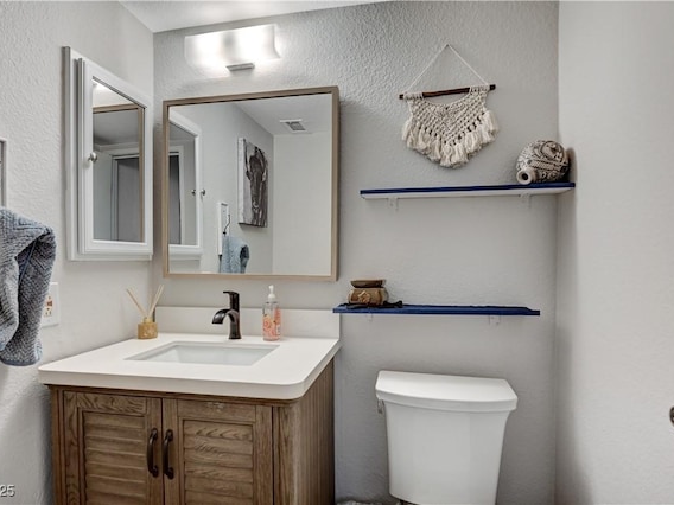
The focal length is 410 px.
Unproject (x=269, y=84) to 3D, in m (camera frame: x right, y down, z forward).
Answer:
(-0.30, -0.74, 1.81)

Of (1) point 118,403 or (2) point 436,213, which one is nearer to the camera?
(1) point 118,403

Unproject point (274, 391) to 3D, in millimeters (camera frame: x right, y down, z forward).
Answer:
(-168, 376, 1110)

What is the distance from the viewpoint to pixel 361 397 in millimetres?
1731

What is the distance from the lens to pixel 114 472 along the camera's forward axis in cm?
125

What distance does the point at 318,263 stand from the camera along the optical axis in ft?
5.70

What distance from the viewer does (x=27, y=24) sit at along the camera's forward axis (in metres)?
1.27

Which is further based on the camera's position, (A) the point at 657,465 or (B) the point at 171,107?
(B) the point at 171,107

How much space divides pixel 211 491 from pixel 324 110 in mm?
1426

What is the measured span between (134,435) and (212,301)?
718 mm

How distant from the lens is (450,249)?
1.68 metres

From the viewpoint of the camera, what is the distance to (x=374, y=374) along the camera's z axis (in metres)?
1.73

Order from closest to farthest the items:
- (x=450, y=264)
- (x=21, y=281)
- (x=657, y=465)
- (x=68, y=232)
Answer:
(x=657, y=465), (x=21, y=281), (x=68, y=232), (x=450, y=264)

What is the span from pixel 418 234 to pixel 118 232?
3.95 feet

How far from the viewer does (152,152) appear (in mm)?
1865

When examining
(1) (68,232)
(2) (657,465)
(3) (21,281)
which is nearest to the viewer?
(2) (657,465)

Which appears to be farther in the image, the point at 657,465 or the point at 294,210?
the point at 294,210

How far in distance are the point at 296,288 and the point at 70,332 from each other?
843 mm

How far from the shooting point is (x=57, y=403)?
1.26 m

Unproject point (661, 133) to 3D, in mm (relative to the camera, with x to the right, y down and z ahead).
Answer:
(715, -263, 928)

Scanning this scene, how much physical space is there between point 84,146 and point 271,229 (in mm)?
744

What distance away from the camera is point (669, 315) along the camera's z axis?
0.89 metres

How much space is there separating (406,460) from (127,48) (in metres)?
1.97
